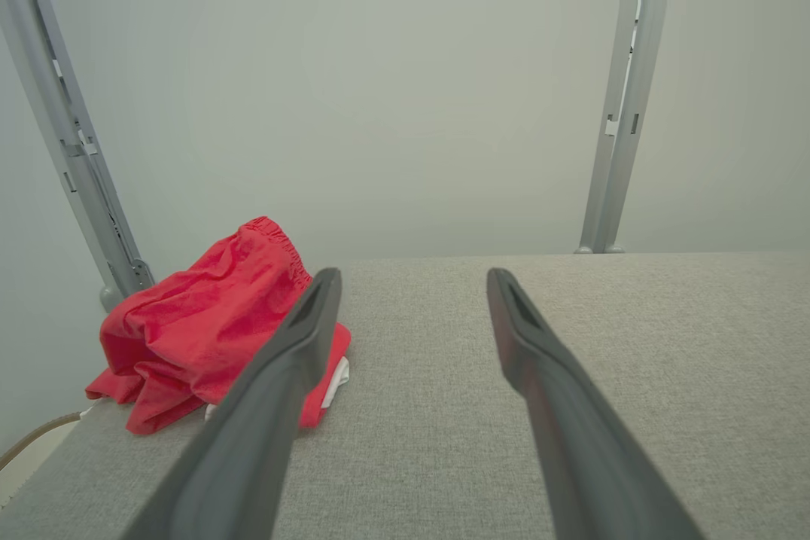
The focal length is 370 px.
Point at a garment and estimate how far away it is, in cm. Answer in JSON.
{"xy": [184, 332], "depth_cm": 23.5}
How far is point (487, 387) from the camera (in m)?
0.263
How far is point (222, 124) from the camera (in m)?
0.674
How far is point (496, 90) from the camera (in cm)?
63.2
